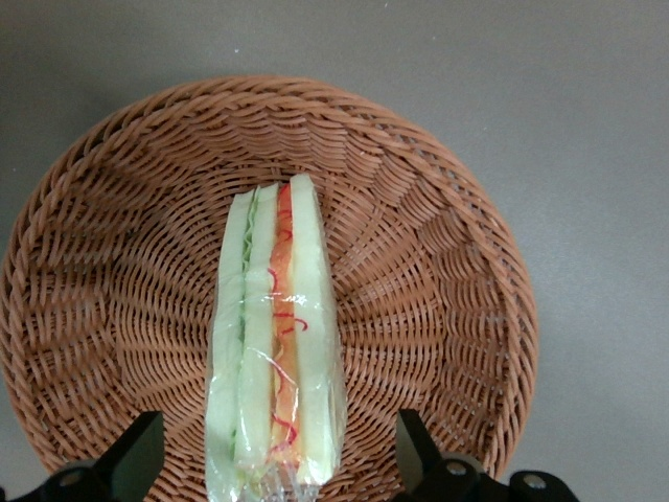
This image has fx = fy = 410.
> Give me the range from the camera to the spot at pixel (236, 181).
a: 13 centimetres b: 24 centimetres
b
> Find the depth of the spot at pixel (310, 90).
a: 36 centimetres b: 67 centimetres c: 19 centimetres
c
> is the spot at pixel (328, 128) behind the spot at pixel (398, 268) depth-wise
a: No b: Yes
a
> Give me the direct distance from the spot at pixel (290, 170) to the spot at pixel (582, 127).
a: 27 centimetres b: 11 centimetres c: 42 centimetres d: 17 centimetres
d
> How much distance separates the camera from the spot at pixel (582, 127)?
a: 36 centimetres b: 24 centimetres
b
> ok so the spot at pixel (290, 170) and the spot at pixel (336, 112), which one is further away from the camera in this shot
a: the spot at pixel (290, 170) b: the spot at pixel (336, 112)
a
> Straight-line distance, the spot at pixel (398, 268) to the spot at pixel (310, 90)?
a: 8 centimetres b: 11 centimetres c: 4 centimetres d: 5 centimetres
b
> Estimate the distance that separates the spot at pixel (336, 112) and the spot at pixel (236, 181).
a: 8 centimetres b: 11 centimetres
a
